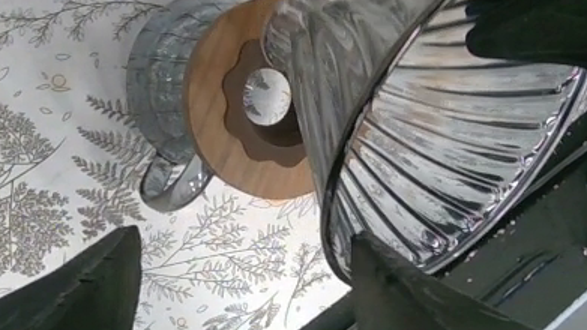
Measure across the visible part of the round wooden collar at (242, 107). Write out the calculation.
Physical size ≈ 8.8 cm
Endpoints: (227, 11), (257, 195)
Size in pixels = √((257 − 227)² + (195 − 11)²) = 186 px
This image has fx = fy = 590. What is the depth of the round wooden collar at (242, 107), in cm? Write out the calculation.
Distance from the camera = focal length × physical size ÷ size in pixels = 590 × 8.8 ÷ 186 = 27.9 cm
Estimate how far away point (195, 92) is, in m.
0.268
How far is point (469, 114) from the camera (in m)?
0.198
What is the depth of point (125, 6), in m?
0.354
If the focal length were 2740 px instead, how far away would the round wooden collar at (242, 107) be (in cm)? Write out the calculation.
Distance from the camera = focal length × physical size ÷ size in pixels = 2740 × 8.8 ÷ 186 = 129.6 cm
